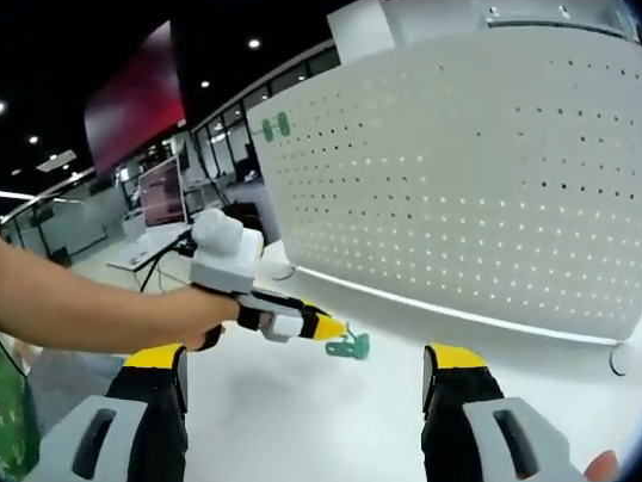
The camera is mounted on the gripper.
How far away does pixel (313, 198) sit from the point where this was shot, in centimeters? Just the number. -> 44
How far away does the pegboard at pixel (480, 174) sit from the point where this was shot, in centimeters? Just the number. -> 23
How far away does pixel (144, 125) sit from the point where this was shot, in centimeters? Just the number. -> 57
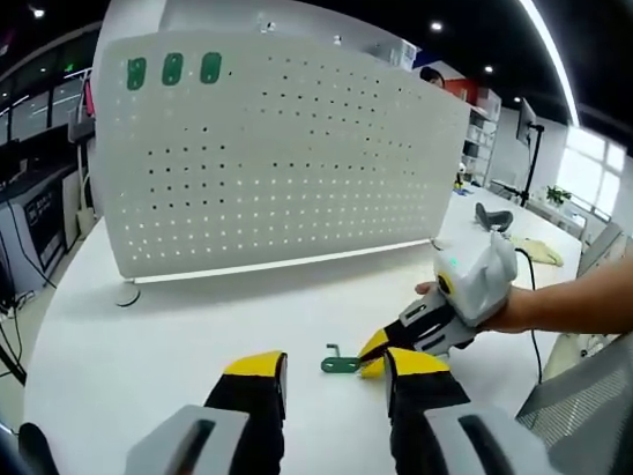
How far away does the upright white pegboard at pixel (290, 151) sit from the point where this was shot, in centimeters? Just the number. -> 34
How far away does pixel (295, 341) sit from the point where this was shot, in centimeters? Just the number. -> 29
How far away does pixel (128, 297) sit from the point where this was shot, in centimeters? Just the number. -> 29
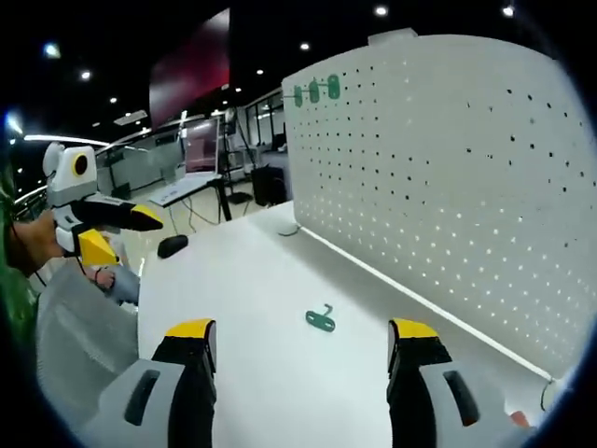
How far away does the plate at pixel (448, 187) sit from the point where this was shot, in centimeters? Just the number. -> 18
How far away does the hook at pixel (320, 319) sit from the point where this was shot, in centimeters? Just the number. -> 24
How far away does pixel (161, 334) sit from the point where this was shot, in centimeters? Just the number. -> 22
